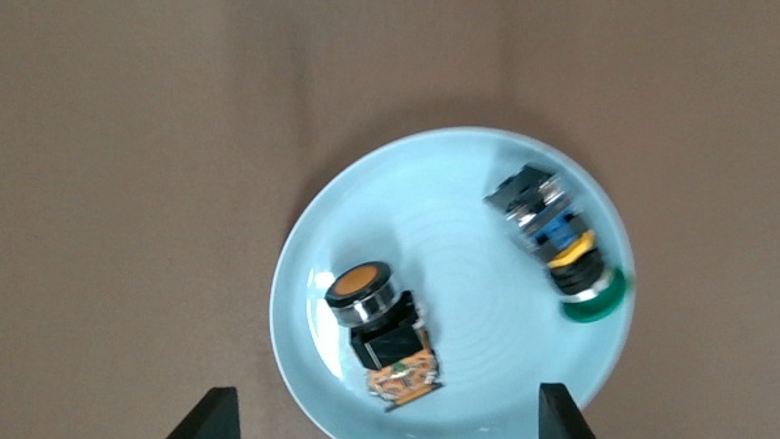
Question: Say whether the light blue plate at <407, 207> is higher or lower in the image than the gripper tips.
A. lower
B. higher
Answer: B. higher

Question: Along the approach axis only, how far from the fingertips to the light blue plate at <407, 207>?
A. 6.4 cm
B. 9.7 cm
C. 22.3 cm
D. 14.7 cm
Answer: B. 9.7 cm

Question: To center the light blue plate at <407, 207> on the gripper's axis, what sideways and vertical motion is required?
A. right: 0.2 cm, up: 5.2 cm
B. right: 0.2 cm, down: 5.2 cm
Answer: A. right: 0.2 cm, up: 5.2 cm

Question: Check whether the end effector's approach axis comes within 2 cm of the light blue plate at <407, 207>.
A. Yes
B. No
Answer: B. No

